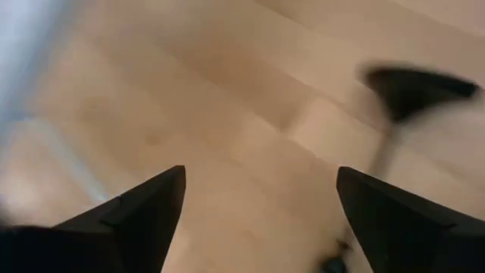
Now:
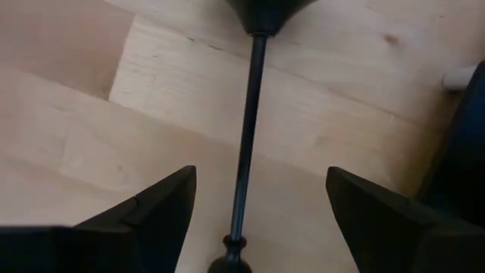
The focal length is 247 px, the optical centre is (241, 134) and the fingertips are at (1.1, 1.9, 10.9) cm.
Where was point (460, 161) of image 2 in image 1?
out of view
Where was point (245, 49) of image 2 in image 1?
[378, 123]
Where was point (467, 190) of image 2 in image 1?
out of view
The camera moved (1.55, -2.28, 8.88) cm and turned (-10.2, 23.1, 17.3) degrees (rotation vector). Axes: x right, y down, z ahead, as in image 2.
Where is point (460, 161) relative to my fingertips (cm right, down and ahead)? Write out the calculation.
Match in image 1: out of view, so can't triangulate
Depth: about 11.6 cm
Right of the camera = (x - centre x) * depth / focal length = (460 - 241) * 11.6 / 247 = 10.3 cm
Down from the camera = (y - centre y) * depth / focal length = (161 - 134) * 11.6 / 247 = 1.3 cm
Offset = (right, down, depth) - fingertips = (10.3, 1.3, 11.6) - (1.1, 1.9, 10.9) = (9.2, -0.6, 0.7) cm
If I closed now, would that point be between the fingertips? no
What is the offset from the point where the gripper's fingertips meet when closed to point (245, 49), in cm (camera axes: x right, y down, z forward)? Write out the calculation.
Match in image 1: (378, 123)
Lens distortion: small, but the point shifts too little to triangulate reliably
Depth: about 12.8 cm
Right of the camera = (x - centre x) * depth / focal length = (245 - 241) * 12.8 / 247 = 0.2 cm
Down from the camera = (y - centre y) * depth / focal length = (49 - 134) * 12.8 / 247 = -4.4 cm
Offset = (right, down, depth) - fingertips = (0.2, -4.4, 12.8) - (1.1, 1.9, 10.9) = (-0.9, -6.3, 1.9) cm
If I closed now, would that point be between the fingertips? no
